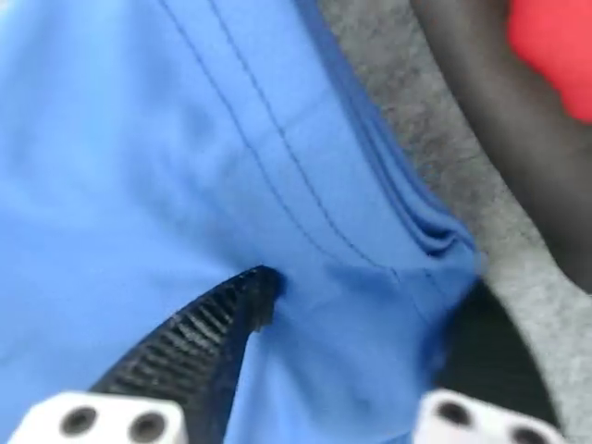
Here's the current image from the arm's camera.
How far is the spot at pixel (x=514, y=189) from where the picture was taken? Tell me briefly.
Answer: About 8.4 centimetres.
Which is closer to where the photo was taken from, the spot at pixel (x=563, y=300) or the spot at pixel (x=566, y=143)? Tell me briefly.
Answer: The spot at pixel (x=566, y=143), by the look of it.
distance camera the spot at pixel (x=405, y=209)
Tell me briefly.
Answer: Close to 9.9 centimetres.
